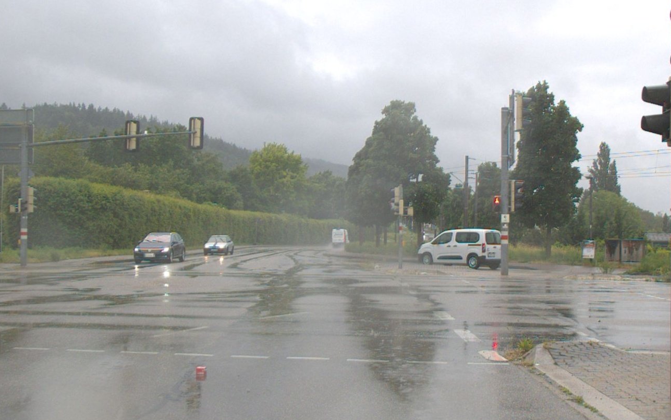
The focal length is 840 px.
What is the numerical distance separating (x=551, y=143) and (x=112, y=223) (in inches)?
1061

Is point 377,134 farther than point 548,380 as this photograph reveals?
Yes

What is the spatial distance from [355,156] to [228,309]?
49.5 m

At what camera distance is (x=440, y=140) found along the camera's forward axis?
180 feet

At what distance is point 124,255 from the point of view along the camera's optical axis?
160 feet

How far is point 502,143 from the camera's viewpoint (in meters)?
31.8

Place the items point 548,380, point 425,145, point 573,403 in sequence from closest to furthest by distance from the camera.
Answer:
point 573,403
point 548,380
point 425,145

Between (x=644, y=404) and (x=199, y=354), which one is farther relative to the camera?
(x=199, y=354)

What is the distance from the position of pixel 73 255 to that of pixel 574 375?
3740 cm

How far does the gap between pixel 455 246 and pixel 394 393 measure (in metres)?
32.5

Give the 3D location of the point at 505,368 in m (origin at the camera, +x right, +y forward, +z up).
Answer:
(1.90, 9.32, -1.68)

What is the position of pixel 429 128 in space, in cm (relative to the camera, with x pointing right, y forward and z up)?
(616, 5478, 503)

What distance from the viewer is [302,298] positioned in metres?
19.0

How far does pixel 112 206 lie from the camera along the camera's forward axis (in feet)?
173

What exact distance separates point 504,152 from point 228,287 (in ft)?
46.0

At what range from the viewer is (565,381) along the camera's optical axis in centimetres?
852

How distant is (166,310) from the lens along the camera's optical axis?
51.3ft

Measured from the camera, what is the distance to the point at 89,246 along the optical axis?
50.5 meters

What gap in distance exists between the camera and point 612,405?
7.35 metres

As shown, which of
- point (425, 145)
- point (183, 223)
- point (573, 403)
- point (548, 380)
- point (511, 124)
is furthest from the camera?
point (183, 223)

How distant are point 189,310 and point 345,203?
197 ft

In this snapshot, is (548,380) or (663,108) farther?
(548,380)

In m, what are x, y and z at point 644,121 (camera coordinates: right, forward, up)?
(2.88, 7.82, 0.78)
